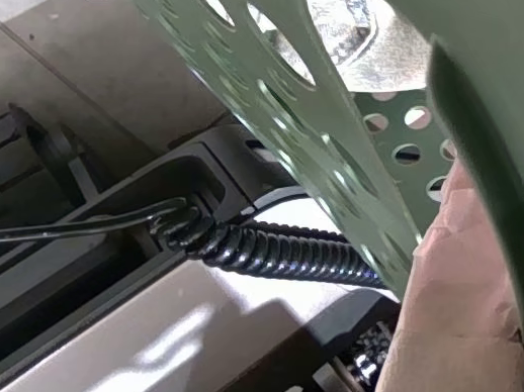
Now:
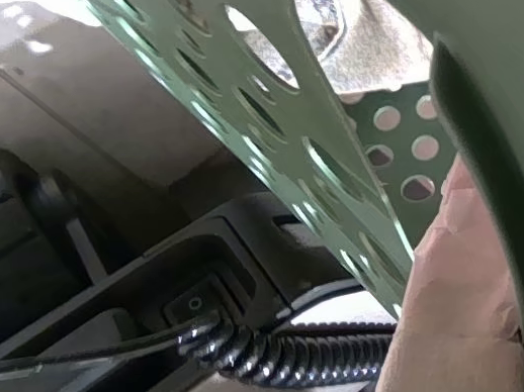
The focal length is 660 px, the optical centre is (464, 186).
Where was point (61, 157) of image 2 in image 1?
[71, 119]
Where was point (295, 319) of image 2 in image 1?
[259, 216]
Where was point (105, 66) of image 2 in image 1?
[110, 35]
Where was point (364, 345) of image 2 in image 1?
[320, 240]
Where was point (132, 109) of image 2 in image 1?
[135, 76]
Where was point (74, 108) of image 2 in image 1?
[82, 74]
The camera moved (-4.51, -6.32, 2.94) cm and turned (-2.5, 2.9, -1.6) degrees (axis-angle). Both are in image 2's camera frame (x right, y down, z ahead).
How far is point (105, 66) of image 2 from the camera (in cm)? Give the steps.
In image 1: (110, 35)
Lens distortion: small
With the camera's turn undone = (110, 35) rotated by (2.5, -2.9, 1.6) degrees = (66, -11)
Shift in y = -11 - 66 = -77 px
Pixels from centre = -11 - 186 = -197 px
Depth = (focal length * move down - pixels from centre * move ahead) / shift = (660 * (-6.32) - (-197) * 2.94) / (-77) = (-4171.2 - (-579.18)) / (-77) = -3592.02 / (-77) = 46.6 cm
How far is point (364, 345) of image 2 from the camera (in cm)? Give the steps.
In image 1: (320, 240)
Lens distortion: small
With the camera's turn undone = (320, 240) rotated by (2.5, -2.9, 1.6) degrees = (284, 207)
Shift in y = 207 - 345 = -138 px
Pixels from centre = 207 - 186 = 21 px
Depth = (focal length * move down - pixels from centre * move ahead) / shift = (660 * (-6.32) - 21 * 2.94) / (-138) = (-4171.2 - 61.74) / (-138) = -4232.94 / (-138) = 30.7 cm
